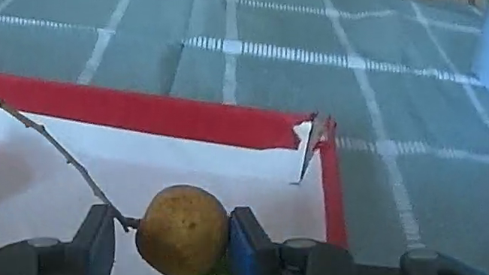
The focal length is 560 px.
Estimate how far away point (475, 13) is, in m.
0.523
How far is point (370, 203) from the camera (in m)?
0.255
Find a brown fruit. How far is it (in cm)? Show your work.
Location: (183, 233)
Opposite edges: (160, 273), (207, 191)
Size in the image = √((207 - 160)² + (273 - 191)²) = 95 px
Actual size ≈ 2.3 cm
Depth = focal length · actual size / size in the image = 560 · 2.3 / 95 = 13.6 cm
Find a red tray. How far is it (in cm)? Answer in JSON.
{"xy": [53, 96], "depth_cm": 25.9}
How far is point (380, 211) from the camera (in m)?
0.250
